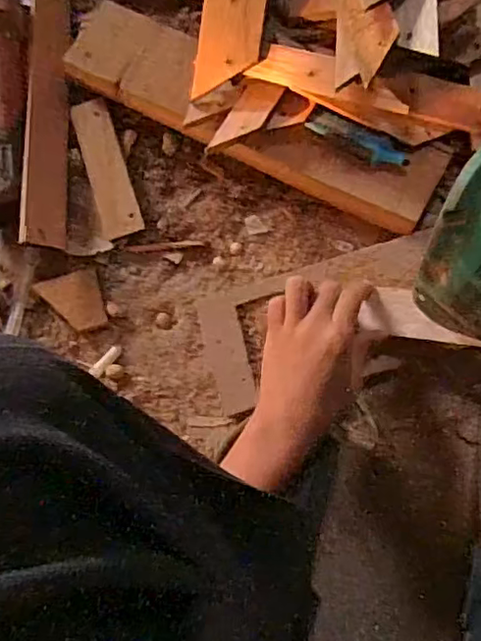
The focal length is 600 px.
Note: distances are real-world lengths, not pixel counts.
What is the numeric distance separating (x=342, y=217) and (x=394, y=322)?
0.110 meters

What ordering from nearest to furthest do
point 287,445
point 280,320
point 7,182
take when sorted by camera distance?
point 287,445, point 280,320, point 7,182

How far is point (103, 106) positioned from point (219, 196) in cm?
13.6

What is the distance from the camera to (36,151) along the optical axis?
539 mm

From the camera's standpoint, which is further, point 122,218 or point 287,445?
point 122,218

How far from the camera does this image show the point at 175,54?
1.750 feet

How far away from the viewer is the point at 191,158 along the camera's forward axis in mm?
552

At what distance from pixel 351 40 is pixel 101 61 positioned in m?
0.215

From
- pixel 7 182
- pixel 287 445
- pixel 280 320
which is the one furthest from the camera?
pixel 7 182

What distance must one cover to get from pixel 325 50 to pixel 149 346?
0.941ft

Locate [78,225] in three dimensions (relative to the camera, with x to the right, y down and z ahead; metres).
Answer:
(-0.144, -0.085, 0.541)

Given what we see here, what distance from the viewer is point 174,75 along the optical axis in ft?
1.742

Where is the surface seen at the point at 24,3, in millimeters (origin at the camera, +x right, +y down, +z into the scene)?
(-203, -299, 576)

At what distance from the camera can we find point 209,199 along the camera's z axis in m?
0.549

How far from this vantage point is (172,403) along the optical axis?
52.2 cm

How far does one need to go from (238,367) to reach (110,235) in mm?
166

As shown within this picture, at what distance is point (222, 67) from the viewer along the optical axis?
0.491 meters

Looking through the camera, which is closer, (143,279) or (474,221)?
(474,221)

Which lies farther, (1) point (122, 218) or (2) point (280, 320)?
(1) point (122, 218)

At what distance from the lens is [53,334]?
0.544 metres

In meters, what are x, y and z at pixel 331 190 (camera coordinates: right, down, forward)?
(0.077, -0.110, 0.509)

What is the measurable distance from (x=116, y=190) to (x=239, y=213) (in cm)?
11.2

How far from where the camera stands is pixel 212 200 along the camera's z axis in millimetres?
548
